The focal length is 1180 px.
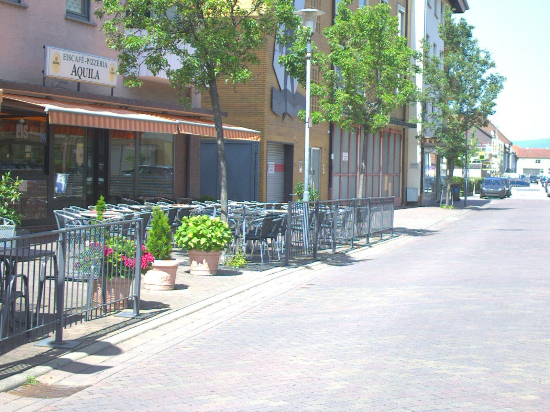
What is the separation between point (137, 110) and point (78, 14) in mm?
2438

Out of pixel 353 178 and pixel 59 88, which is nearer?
pixel 59 88

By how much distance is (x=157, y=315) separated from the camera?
12.6 metres

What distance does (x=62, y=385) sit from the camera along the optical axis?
9023mm

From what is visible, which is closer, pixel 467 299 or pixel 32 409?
pixel 32 409

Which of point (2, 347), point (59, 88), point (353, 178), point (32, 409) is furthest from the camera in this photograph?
point (353, 178)

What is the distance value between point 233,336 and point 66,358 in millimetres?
2041

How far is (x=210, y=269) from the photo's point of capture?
16563mm

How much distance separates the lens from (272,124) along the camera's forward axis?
120 feet

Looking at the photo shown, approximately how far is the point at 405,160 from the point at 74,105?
3148cm

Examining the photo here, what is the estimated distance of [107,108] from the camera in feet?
79.1

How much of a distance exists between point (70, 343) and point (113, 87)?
16.8 metres

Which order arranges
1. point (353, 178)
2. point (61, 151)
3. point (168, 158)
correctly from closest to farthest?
1. point (61, 151)
2. point (168, 158)
3. point (353, 178)

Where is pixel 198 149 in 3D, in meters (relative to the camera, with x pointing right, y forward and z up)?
(-2.03, 30.99, 1.47)

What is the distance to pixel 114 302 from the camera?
12.4 meters

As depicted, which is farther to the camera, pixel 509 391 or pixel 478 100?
pixel 478 100

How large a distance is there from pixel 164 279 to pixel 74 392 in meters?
5.73

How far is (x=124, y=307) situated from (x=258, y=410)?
4982 mm

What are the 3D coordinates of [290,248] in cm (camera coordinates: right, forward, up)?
(30, 2289, -82)

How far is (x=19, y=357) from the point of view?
31.9 feet

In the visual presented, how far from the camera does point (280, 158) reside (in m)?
38.1

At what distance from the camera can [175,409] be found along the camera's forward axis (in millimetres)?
8046

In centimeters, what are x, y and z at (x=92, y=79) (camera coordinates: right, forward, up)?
(-373, 2413, 258)
